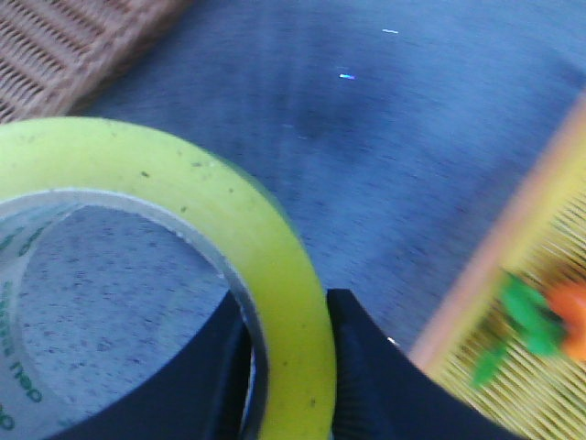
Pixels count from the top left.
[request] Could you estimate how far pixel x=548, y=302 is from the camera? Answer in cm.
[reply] Maybe 26 centimeters.
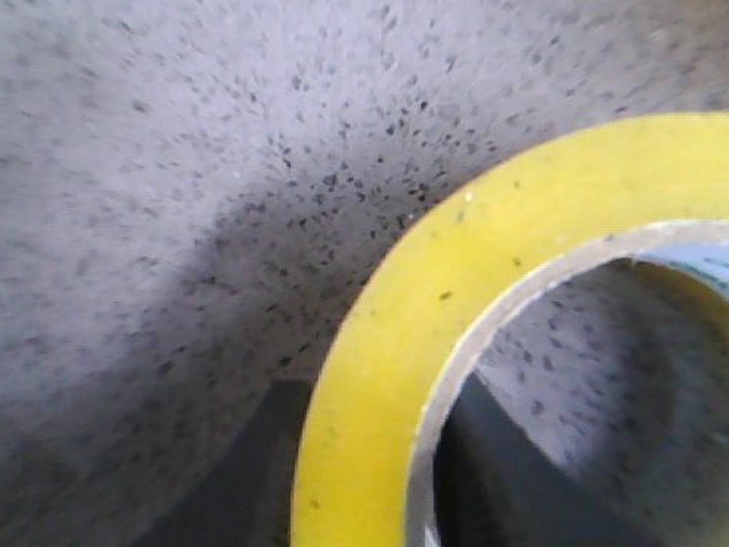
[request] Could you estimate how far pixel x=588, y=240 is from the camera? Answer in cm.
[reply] Maybe 9 centimeters.
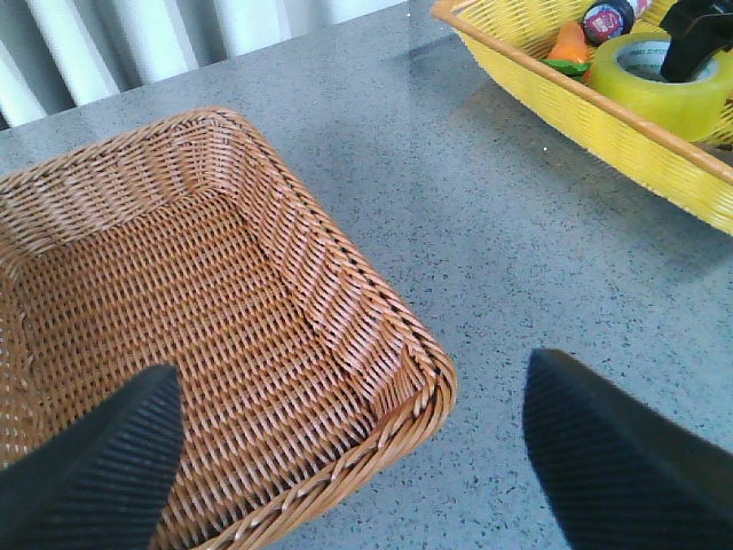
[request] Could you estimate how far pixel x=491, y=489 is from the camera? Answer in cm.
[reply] Maybe 30 centimeters.
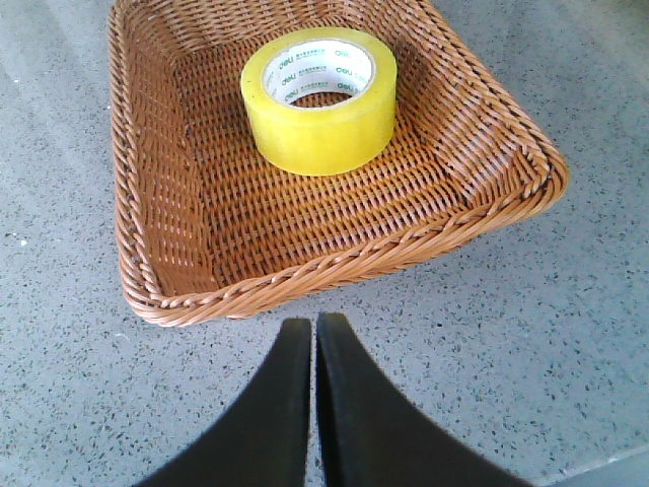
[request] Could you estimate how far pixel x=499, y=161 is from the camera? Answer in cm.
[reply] Maybe 30 centimeters.
